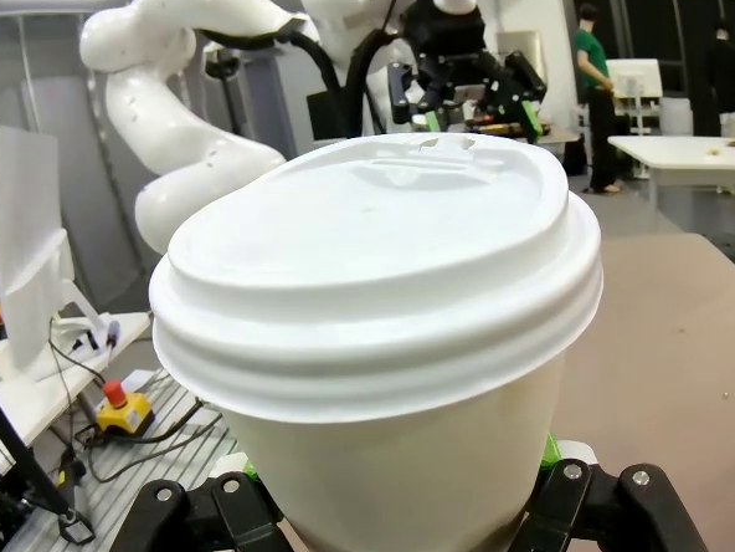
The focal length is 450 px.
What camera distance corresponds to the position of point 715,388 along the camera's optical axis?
1.128 feet

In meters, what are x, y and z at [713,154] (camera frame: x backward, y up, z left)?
(-1.228, 0.446, -1.222)

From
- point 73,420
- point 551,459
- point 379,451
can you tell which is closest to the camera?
point 379,451

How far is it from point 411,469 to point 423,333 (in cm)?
2.7

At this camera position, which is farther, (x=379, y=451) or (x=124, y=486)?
(x=124, y=486)

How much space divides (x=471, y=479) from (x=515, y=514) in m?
0.029

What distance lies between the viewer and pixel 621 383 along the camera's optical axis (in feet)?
1.302

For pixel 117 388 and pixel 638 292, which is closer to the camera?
pixel 638 292

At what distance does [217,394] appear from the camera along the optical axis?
0.204ft

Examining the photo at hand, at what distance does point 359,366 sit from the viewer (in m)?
0.054

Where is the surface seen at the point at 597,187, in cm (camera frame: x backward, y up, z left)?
(-376.7, 84.2, -212.9)

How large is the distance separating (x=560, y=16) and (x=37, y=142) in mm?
6077

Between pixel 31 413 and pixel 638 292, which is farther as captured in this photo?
pixel 31 413

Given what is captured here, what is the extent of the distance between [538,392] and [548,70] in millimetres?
6257

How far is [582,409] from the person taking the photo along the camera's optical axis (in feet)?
1.247

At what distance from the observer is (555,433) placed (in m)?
0.365

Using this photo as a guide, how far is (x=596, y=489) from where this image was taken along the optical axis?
86 millimetres

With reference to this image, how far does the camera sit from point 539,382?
7.1 cm

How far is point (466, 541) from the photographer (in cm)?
8.3

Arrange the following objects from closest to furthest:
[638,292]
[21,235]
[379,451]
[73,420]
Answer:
1. [379,451]
2. [638,292]
3. [21,235]
4. [73,420]

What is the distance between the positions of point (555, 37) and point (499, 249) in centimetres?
632.6

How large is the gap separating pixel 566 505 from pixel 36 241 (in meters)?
0.956

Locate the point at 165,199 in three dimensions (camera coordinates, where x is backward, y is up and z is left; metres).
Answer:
(-0.538, 0.100, 0.260)
